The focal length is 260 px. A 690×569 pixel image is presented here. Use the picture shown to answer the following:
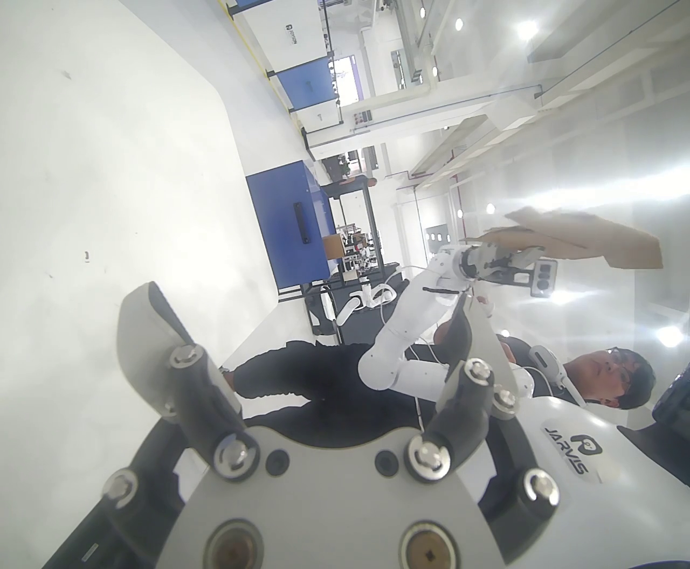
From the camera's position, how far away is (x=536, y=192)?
16.084ft

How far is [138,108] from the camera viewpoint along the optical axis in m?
0.358

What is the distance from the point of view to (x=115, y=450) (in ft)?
0.759

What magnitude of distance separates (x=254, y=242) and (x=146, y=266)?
37.5 cm

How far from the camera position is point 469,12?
13.974 feet

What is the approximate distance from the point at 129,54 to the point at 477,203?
24.735ft

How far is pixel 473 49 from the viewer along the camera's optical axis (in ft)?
15.018

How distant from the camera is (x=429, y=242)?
7484mm

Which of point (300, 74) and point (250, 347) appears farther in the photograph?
point (300, 74)

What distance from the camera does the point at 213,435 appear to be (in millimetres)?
62

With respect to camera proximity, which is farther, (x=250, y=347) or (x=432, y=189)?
(x=432, y=189)

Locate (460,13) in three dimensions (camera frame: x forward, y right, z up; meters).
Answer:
(4.423, 2.354, 5.103)

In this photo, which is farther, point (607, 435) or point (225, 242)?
point (225, 242)

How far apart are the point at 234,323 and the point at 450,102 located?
21.569 ft

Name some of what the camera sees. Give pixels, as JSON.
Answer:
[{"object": "brown cardboard carton", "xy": [590, 237]}]

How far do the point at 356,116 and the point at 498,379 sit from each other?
23.007 ft

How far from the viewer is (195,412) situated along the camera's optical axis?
6.5 cm

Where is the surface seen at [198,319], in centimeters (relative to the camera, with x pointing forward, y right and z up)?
(40.2, -21.5, -5.6)
